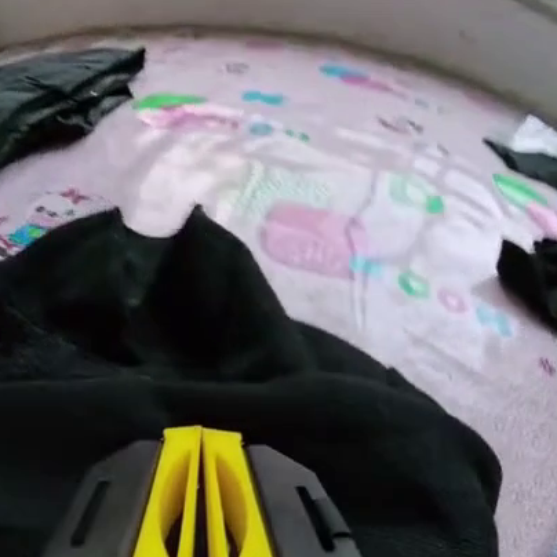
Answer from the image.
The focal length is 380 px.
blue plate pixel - not in view
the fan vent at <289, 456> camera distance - not visible
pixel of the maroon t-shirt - no maroon t-shirt in this image
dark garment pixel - <0, 122>
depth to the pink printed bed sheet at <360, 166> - 63.9 cm
